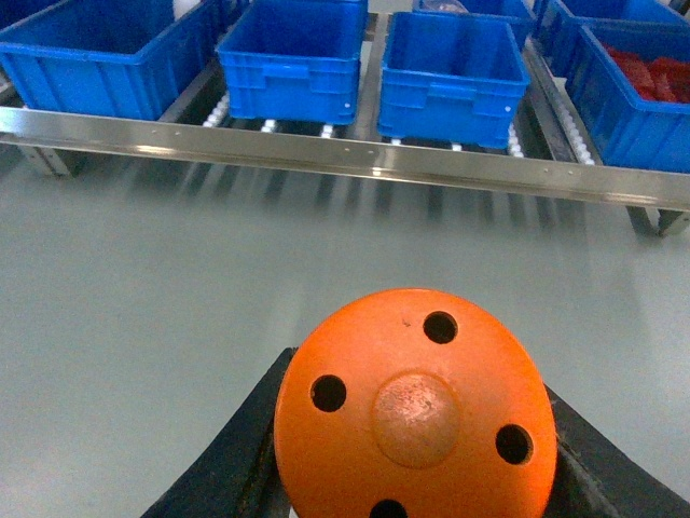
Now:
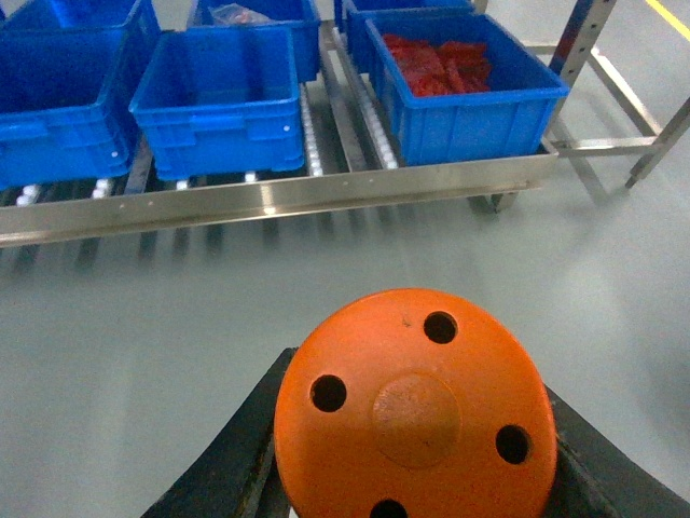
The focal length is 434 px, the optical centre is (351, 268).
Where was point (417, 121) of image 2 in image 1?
[636, 123]
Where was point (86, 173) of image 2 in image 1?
[319, 117]
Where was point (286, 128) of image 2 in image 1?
[507, 109]
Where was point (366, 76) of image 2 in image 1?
[561, 80]
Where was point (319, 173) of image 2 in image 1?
[521, 156]
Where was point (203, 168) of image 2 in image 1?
[419, 131]
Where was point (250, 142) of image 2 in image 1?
[470, 115]
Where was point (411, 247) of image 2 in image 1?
[568, 250]
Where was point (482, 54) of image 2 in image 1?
out of view
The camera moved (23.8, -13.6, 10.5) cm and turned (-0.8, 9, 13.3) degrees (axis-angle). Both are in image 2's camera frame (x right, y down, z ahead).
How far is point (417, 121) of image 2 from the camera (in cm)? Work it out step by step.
Same point in image 1: (636, 123)
Lens distortion: small
With the camera's turn undone = (636, 123) rotated by (0.8, -9, -13.3) degrees = (511, 78)
Disparity in x = 511 - 417 = 94 px
Pixels from centre = 511 - 351 = 160 px
Depth = (focal length * move right - pixels from centre * move ahead) / disparity = (434 * 23.8 - 160 * 10.5) / 94 = (10329.2 - 1680) / 94 = 8649.2 / 94 = 92.0 cm
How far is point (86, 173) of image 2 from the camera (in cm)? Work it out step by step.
Same point in image 1: (319, 117)
Lens distortion: small
With the camera's turn undone = (319, 117) rotated by (0.8, -9, -13.3) degrees = (213, 125)
Disparity in x = 213 - 86 = 127 px
Pixels from centre = 213 - 351 = -138 px
Depth = (focal length * move right - pixels from centre * move ahead) / disparity = (434 * 23.8 - (-138) * 10.5) / 127 = (10329.2 - (-1449)) / 127 = 11778.2 / 127 = 92.7 cm
